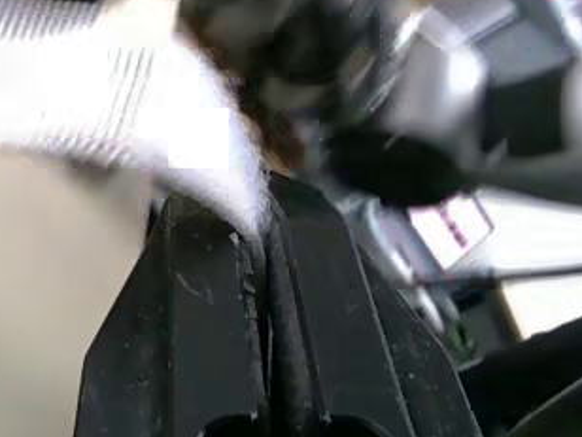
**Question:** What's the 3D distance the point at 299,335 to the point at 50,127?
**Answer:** 3.2 cm

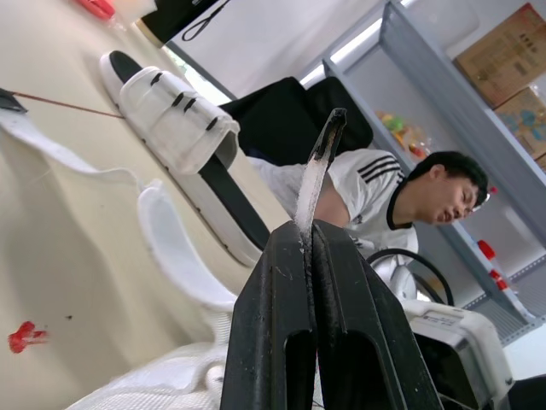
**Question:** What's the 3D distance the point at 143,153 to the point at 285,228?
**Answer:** 25.2 cm

